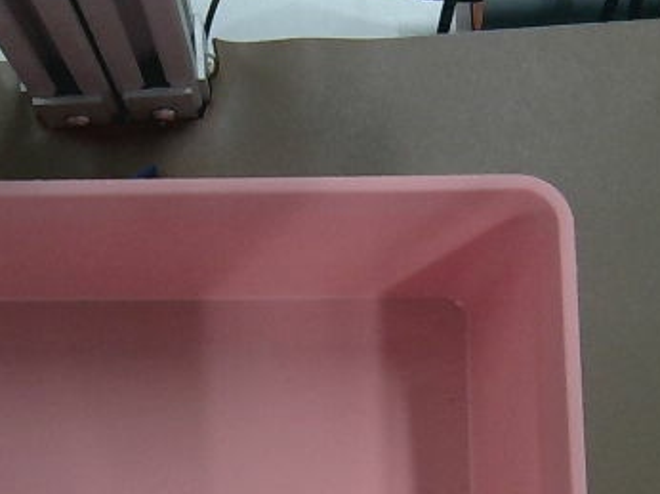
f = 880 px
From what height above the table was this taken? The camera is at 33.1 centimetres.
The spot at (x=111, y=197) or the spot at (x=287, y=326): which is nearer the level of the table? It's the spot at (x=287, y=326).
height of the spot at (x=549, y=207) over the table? It's 10.0 centimetres up.
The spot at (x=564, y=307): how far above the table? It's 10.1 centimetres up.
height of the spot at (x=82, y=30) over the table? Its height is 6.7 centimetres.
